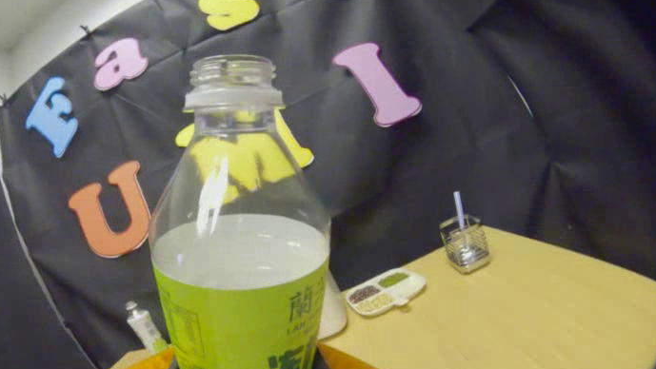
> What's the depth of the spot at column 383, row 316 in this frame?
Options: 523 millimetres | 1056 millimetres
523 millimetres
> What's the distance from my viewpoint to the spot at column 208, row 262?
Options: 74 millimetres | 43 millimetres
74 millimetres
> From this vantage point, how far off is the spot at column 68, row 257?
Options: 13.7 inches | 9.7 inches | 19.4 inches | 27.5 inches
27.5 inches
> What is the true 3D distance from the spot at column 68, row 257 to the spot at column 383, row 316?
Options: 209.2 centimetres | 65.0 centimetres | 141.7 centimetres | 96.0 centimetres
96.0 centimetres
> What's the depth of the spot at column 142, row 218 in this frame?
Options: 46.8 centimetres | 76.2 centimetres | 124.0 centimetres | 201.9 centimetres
76.2 centimetres
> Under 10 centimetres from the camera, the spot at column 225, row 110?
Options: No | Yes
Yes
